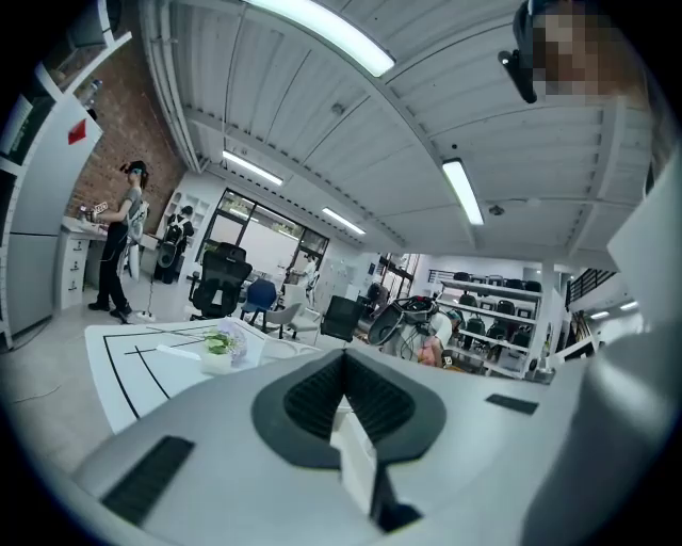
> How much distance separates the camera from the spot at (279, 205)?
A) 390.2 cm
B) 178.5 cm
A)
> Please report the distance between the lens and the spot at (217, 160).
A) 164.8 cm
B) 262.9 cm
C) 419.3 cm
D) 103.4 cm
B)
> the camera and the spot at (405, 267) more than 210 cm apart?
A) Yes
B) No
A)
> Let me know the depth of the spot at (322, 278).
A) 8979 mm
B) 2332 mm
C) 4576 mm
C)
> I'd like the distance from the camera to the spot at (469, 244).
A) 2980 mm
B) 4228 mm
A)
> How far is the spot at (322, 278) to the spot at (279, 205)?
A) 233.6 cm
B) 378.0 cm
A)
